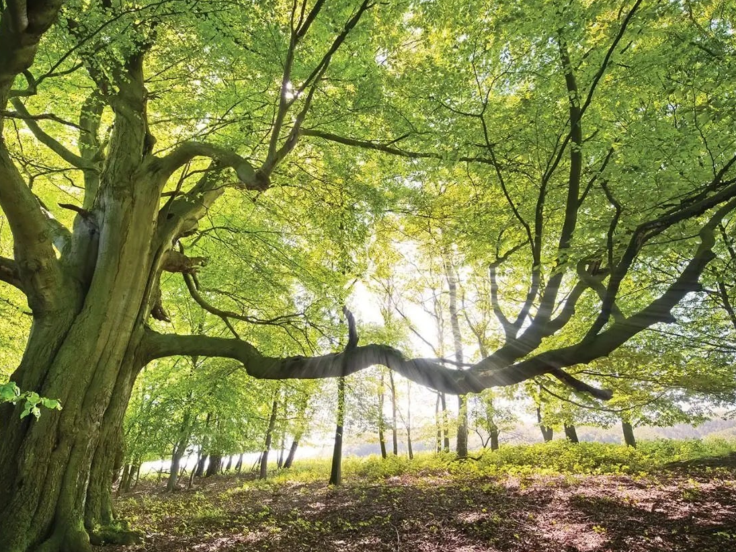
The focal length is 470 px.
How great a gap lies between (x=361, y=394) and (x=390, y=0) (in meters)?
14.8

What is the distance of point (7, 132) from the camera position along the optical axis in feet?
28.4

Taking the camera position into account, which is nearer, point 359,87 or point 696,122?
point 696,122

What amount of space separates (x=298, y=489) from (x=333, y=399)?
4547 mm

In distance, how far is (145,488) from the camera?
70.7 feet

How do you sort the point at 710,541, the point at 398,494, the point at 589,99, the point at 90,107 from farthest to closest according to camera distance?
the point at 398,494
the point at 90,107
the point at 710,541
the point at 589,99

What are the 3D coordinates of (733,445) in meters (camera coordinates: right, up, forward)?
(13.23, -6.12, 18.08)

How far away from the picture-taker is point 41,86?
640cm

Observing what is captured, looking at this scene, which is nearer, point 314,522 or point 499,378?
point 499,378

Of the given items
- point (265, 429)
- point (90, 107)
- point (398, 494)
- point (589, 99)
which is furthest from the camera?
point (265, 429)

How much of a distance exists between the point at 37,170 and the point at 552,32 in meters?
8.44

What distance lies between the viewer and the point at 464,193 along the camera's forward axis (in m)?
7.70

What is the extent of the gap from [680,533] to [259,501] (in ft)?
29.2

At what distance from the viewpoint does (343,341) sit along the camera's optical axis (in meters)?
9.50

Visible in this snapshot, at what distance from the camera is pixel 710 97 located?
4.88 meters

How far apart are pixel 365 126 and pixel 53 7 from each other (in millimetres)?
4308

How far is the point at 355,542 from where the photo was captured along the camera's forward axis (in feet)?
20.9

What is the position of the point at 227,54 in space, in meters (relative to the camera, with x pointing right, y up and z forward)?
(-1.81, 2.84, 5.85)

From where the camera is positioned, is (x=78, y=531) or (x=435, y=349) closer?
(x=78, y=531)

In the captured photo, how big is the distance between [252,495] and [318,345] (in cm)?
680

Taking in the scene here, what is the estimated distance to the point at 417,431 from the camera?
900 inches

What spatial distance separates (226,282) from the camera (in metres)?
11.3

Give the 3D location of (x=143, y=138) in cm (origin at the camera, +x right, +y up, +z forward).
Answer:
(-341, 209, 689)
